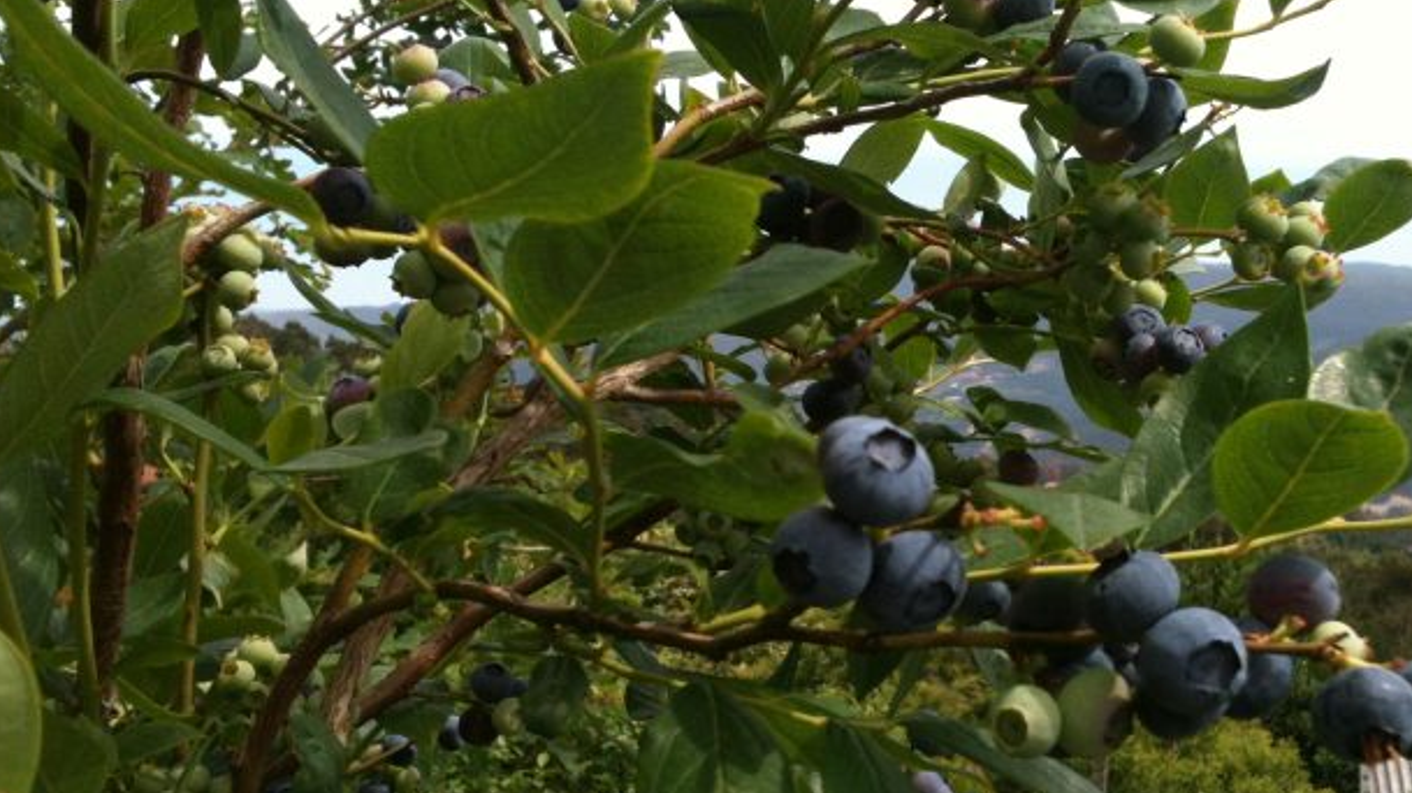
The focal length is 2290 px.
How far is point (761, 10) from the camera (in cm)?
35.7
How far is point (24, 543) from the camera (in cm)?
34.3
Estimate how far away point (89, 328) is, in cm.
28.7
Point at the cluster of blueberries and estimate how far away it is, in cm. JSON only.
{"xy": [1220, 666], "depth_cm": 28.4}
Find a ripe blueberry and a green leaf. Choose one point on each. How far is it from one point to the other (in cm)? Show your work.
Ripe blueberry: at (1188, 671), depth ≈ 28.1 cm
Green leaf: at (525, 149), depth ≈ 24.8 cm
Difference in the image plane ≈ 9.7 cm
Depth difference = 28.1 − 24.8 = 3.3 cm
Total distance = √(difference in the image plane² + depth difference²) = √(9.7² + 3.3²) = 10.2 cm
